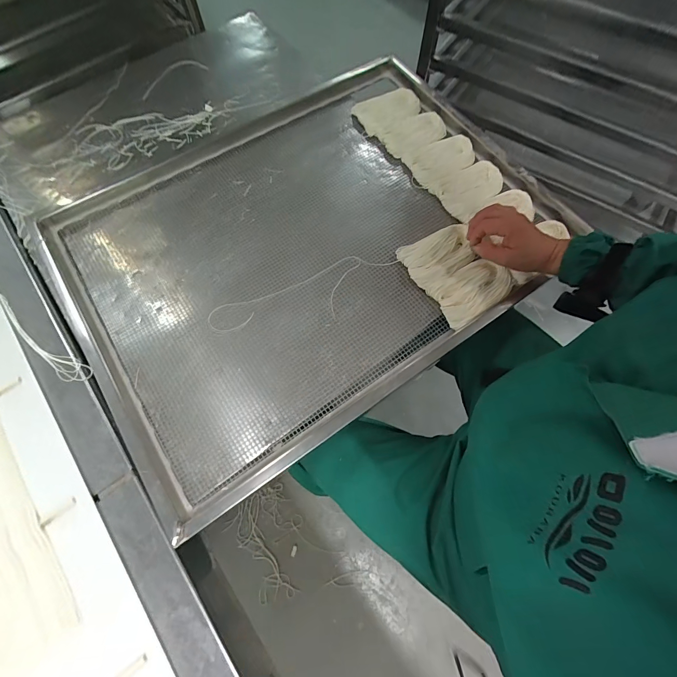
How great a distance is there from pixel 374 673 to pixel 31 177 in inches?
55.30

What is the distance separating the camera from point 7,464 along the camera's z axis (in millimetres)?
461

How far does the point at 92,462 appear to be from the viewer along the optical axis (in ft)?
1.513

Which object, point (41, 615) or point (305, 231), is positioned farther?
point (305, 231)

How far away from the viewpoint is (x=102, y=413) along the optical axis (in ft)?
1.600

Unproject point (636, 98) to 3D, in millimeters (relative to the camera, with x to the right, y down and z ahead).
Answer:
(1191, -961, 1379)

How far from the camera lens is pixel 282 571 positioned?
1.001m

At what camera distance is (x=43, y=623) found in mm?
399

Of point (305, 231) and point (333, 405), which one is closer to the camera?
point (333, 405)

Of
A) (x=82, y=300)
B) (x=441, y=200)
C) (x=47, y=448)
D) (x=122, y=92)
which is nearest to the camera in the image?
(x=47, y=448)

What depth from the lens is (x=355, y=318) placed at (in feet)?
1.851

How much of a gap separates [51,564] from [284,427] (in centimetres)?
31.9

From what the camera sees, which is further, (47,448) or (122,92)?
(122,92)

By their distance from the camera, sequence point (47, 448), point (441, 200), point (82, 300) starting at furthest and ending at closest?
point (441, 200)
point (82, 300)
point (47, 448)

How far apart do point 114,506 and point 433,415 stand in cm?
82.6

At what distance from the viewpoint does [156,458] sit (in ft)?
1.567

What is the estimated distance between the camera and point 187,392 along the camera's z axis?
20.52 inches

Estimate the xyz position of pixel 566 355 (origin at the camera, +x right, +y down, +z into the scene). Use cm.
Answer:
(23.2, 1.7, 35.0)

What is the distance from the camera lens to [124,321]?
55.6 cm

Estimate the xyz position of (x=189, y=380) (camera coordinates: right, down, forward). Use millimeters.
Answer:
(-227, 65, 527)

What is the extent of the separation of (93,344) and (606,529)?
628mm

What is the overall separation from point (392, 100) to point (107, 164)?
61.4cm

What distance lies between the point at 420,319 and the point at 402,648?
970mm
